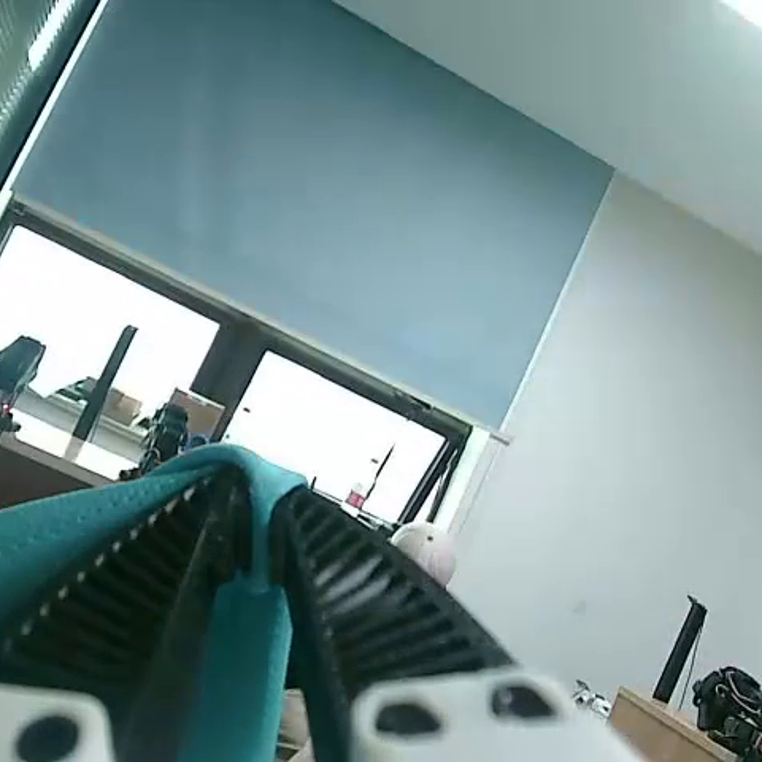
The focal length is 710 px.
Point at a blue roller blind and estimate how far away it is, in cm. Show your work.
Location: (297, 208)
Opposite edges: (83, 55), (559, 288)
Size in pixels = √((559 − 83)² + (288 − 55)²) = 530 px
True size ≈ 181.1 cm
Distance = focal length × true size ÷ size in pixels = 710 × 181.1 ÷ 530 = 242.6 cm
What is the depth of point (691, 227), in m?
2.71
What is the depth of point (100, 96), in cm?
233.3
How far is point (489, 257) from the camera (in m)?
2.55
